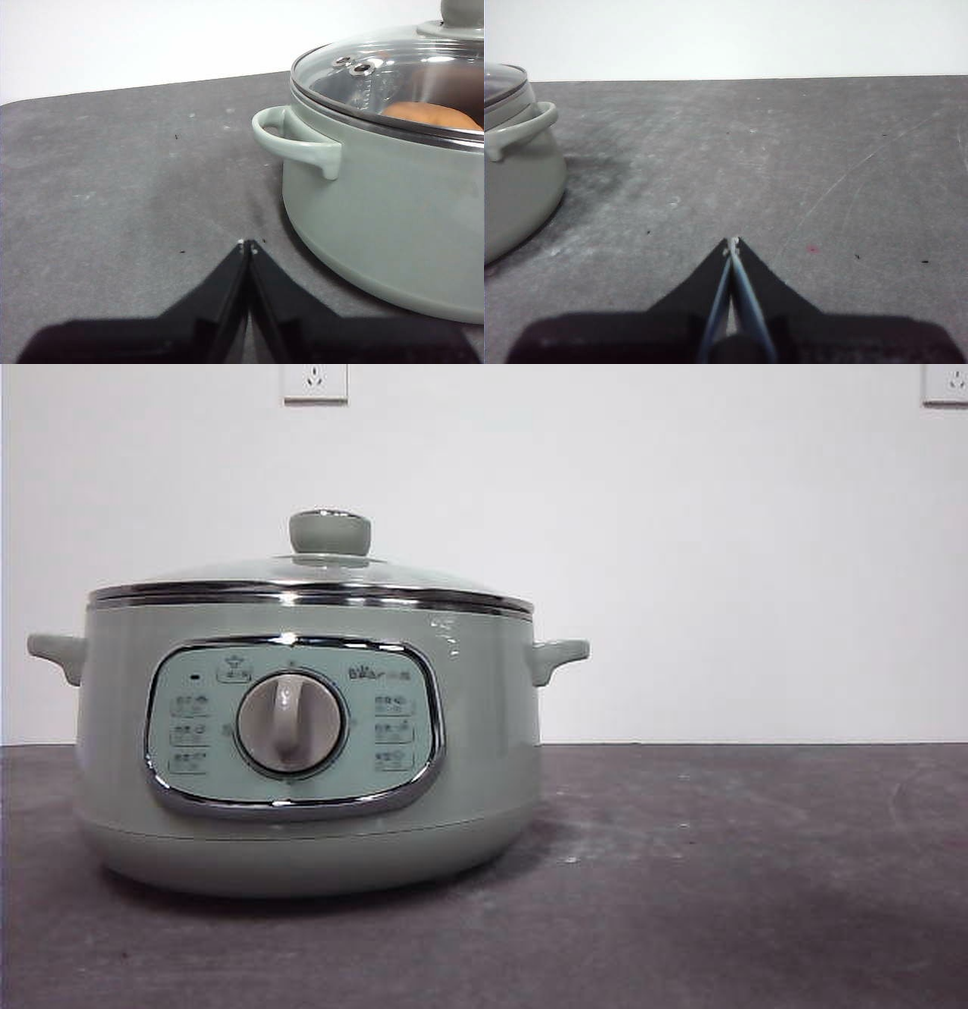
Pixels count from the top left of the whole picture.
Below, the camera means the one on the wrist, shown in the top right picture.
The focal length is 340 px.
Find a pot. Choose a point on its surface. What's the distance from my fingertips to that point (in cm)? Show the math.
Where the fingertips would meet: pixel (731, 246), depth ~ 13.4 cm
Pot: pixel (519, 174), depth ~ 30.1 cm
Ahead = object depth - fingertip depth = 30.1 - 13.4 = 16.7 cm
Right of the fingertips ~ -18.7 cm
Down from the fingertips ~ -3.1 cm
Distance = sqrt(ahead**2 + right**2 + down**2) = sqrt(16.7**2 + (-18.7)**2 + (-3.1)**2) = 25.3 cm
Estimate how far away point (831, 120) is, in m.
0.53
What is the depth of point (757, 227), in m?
0.33
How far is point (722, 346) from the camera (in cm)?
8.6
